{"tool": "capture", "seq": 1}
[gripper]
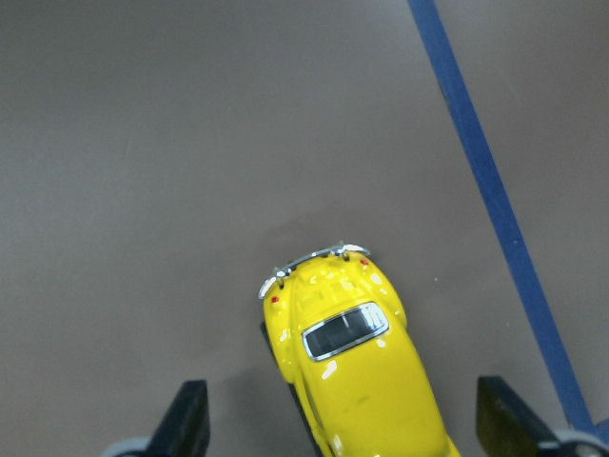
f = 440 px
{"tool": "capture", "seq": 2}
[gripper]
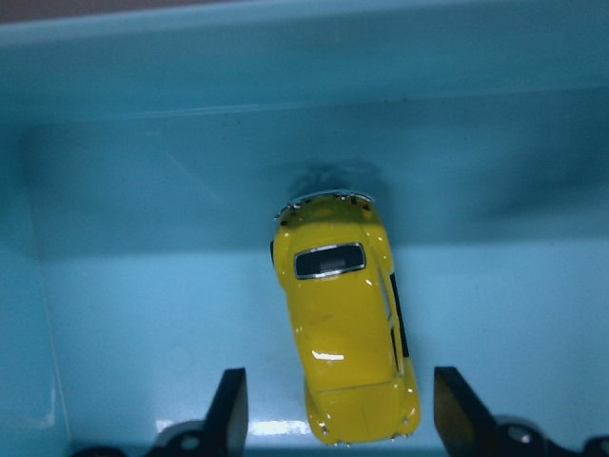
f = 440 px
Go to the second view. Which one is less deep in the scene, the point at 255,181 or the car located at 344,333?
The car located at 344,333
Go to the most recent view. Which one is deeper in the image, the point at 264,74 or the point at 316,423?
The point at 316,423
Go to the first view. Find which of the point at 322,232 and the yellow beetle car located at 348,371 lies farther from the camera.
The point at 322,232
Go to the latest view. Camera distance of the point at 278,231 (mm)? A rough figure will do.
171 mm
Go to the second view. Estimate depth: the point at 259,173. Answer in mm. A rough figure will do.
192 mm
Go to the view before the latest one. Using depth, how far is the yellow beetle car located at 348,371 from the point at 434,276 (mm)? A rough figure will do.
62 mm
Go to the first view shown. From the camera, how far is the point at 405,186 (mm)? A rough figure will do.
172 mm
